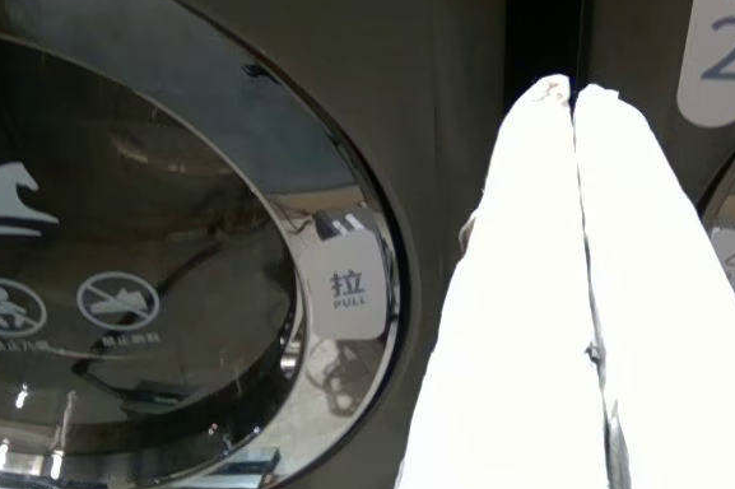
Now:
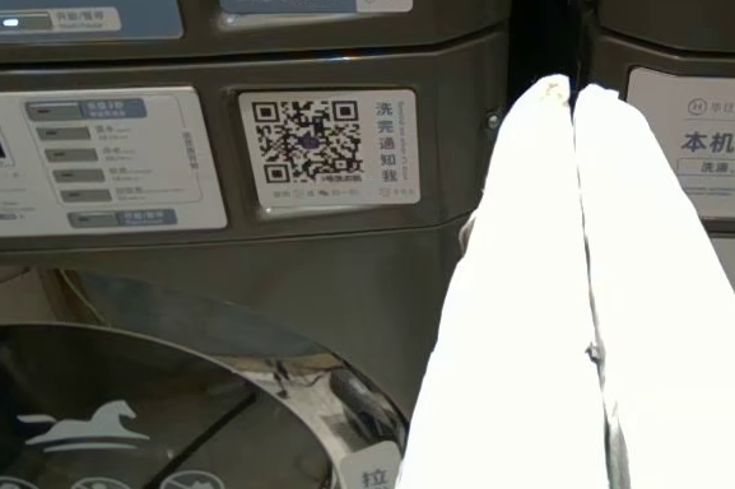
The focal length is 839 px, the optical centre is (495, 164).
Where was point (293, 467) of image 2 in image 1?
[244, 267]
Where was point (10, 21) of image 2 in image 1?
out of view
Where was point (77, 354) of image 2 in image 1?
out of view
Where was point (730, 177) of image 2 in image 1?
out of view
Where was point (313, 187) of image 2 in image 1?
out of view
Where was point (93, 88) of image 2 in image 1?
out of view
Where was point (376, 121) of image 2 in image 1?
out of view
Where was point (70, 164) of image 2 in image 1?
out of view
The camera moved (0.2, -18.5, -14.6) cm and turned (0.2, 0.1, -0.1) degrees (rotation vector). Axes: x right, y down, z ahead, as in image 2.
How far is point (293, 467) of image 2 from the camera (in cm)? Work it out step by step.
In image 1: (244, 267)
Lens distortion: small
Without the rotation = (244, 267) rotated by (-0.2, -0.1, 0.1) degrees = (242, 270)
Shift in y = 270 - 467 = -197 px
Pixels from centre = 270 - 164 = 106 px
Depth = (focal length · move down - pixels from centre · move ahead) / shift = (839 · (-18.5) - 106 · (-14.6)) / (-197) = (-15521.5 - (-1547.6)) / (-197) = -13973.9 / (-197) = 70.9 cm
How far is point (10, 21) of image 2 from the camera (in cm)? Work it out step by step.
In image 1: out of view, so can't triangulate
Depth by eye ≈ 41.6 cm
